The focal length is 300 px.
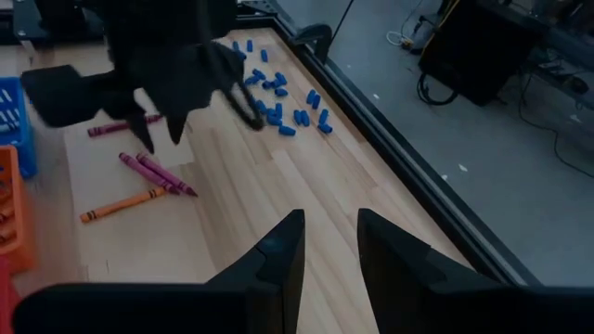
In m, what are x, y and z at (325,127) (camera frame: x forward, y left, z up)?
(0.462, -0.037, 0.062)

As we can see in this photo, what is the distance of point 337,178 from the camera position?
1.352 feet

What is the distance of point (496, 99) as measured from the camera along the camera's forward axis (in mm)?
2332

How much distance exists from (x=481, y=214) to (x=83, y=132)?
171.0cm

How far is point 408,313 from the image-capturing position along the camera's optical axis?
64mm

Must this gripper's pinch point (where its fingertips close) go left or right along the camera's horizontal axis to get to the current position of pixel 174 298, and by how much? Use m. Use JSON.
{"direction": "left", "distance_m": 0.025}

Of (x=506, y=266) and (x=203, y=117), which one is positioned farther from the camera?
(x=203, y=117)

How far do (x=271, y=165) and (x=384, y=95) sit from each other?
185.1cm

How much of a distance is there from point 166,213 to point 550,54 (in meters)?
2.905

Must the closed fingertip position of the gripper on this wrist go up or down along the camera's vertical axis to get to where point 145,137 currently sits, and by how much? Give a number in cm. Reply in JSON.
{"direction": "up", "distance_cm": 5.0}

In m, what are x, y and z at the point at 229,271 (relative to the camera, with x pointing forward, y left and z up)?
(0.063, 0.015, -0.022)

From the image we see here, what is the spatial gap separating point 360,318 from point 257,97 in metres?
0.347

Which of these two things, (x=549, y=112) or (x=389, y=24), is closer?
(x=549, y=112)

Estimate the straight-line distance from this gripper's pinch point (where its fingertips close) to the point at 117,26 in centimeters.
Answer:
22.7

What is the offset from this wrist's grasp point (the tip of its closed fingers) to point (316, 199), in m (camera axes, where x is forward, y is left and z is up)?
(0.275, -0.010, -0.021)

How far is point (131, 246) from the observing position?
0.302 meters

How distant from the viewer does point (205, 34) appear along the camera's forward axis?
21.0 centimetres

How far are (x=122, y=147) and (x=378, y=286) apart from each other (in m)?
0.388

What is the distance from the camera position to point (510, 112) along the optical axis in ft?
7.337

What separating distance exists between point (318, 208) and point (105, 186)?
248 millimetres

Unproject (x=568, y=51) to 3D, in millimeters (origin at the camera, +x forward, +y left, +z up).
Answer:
(2020, -1811, 788)

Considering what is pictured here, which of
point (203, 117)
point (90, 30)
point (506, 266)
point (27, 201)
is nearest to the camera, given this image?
point (27, 201)

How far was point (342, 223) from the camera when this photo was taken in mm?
369

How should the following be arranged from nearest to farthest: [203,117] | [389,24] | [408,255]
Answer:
1. [408,255]
2. [203,117]
3. [389,24]

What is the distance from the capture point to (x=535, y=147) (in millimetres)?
2014

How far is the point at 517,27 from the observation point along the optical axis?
72.60 inches
